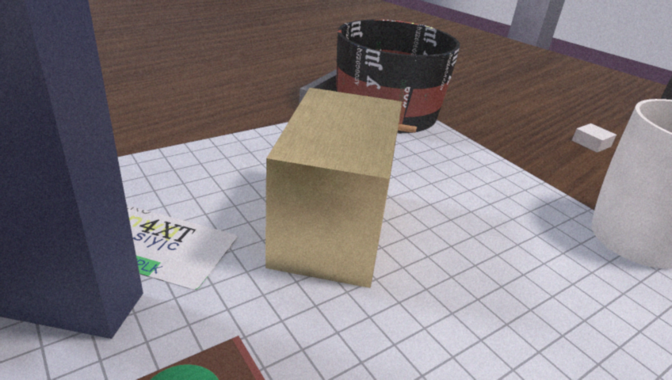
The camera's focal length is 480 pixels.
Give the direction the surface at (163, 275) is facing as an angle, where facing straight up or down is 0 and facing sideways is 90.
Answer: ~1 degree
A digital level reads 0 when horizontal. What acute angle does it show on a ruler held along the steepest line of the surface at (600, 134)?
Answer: ~2 degrees
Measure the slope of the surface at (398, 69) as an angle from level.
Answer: ~87 degrees
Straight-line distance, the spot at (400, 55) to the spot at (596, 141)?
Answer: ~22 centimeters
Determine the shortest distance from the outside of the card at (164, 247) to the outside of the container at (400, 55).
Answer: ~20 centimeters
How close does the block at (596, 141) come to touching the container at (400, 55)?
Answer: ~14 centimeters
